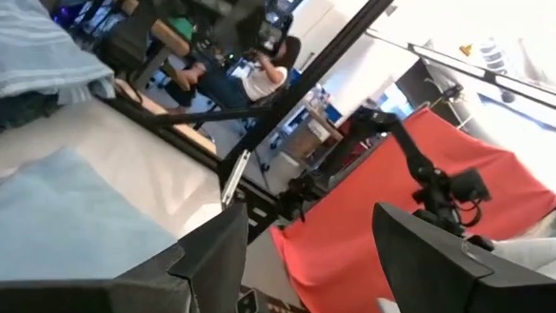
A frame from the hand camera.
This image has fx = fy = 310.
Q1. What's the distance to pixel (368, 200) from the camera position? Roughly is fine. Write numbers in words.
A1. Two thousand seven hundred sixty-two millimetres

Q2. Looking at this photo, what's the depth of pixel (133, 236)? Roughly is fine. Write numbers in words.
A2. Four hundred twenty millimetres

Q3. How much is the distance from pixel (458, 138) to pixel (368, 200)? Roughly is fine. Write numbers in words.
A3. Eight hundred ninety millimetres

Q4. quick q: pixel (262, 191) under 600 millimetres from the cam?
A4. No

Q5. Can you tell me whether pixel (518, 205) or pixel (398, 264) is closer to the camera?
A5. Pixel (398, 264)

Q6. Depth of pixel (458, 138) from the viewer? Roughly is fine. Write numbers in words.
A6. Two thousand two hundred eighty-four millimetres

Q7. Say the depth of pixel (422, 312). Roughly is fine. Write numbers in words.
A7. Seventy-five millimetres

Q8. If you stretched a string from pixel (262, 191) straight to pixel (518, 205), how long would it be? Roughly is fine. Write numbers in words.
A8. Two thousand thirty-nine millimetres

